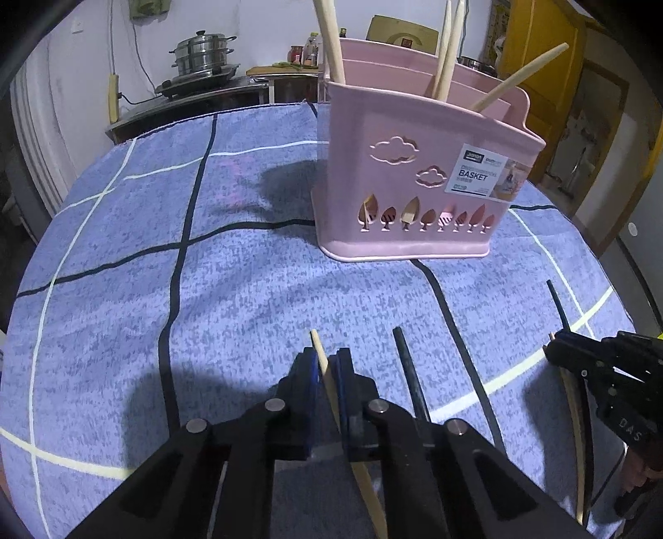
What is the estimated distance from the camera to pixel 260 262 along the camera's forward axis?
0.16 metres

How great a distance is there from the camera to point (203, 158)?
0.25 m

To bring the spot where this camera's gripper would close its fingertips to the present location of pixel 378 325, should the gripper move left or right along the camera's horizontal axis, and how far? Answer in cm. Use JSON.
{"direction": "right", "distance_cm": 2.7}

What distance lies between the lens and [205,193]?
20.3cm

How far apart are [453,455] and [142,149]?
47.9cm

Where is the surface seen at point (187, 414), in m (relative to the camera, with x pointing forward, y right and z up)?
(0.100, -0.069, -0.061)

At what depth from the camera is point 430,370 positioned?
12.5 cm

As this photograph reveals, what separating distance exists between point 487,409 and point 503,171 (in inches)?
5.65

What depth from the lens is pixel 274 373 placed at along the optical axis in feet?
0.39

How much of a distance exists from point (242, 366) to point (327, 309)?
5.6 centimetres

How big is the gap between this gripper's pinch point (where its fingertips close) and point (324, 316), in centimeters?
2.2

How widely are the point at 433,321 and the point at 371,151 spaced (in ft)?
0.33

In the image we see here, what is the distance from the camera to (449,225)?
0.519 ft

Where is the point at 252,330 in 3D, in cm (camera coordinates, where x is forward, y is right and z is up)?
(13.0, -4.0, -2.2)

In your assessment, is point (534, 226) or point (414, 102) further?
point (534, 226)

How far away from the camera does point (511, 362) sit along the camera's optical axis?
0.419 feet

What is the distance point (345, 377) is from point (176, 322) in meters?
0.10

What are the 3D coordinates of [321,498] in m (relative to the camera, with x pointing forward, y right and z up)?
(0.086, -0.003, -0.094)

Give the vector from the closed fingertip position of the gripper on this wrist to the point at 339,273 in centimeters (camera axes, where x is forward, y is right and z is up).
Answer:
(2.7, 0.7, 4.5)

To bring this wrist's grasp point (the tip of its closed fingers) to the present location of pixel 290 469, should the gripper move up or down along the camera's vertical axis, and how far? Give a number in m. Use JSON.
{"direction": "down", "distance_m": 0.046}

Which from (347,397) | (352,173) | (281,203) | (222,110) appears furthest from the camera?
(222,110)

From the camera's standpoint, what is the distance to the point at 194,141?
0.922ft

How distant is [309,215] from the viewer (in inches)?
7.48

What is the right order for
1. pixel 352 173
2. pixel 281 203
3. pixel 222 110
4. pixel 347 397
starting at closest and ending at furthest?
pixel 347 397
pixel 352 173
pixel 281 203
pixel 222 110

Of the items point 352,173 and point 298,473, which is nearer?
point 298,473

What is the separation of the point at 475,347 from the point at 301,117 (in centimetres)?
37.6

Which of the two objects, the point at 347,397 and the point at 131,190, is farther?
the point at 131,190
